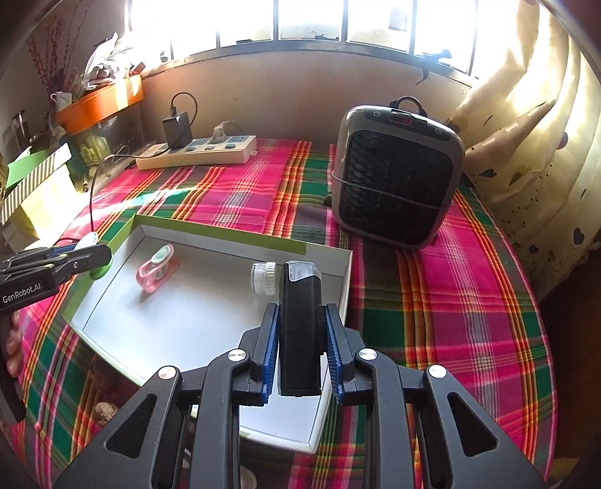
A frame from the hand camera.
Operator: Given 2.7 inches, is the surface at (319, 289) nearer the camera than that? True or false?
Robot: false
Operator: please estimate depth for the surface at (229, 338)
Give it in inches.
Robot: 6.5
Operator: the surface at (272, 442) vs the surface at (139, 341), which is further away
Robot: surface at (139, 341)
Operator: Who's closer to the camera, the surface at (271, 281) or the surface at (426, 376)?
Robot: surface at (426, 376)
